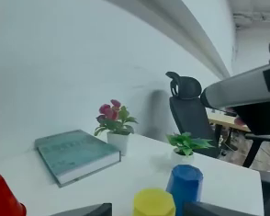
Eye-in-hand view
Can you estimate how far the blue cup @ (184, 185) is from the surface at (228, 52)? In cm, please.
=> 311.9 centimeters
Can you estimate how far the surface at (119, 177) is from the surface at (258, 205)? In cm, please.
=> 30.7 centimeters
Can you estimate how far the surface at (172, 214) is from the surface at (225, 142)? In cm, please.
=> 305.6 centimeters
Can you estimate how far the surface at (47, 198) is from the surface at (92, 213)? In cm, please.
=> 22.1 centimeters
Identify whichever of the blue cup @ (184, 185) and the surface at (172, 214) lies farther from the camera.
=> the blue cup @ (184, 185)
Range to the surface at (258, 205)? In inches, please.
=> 6.6 inches
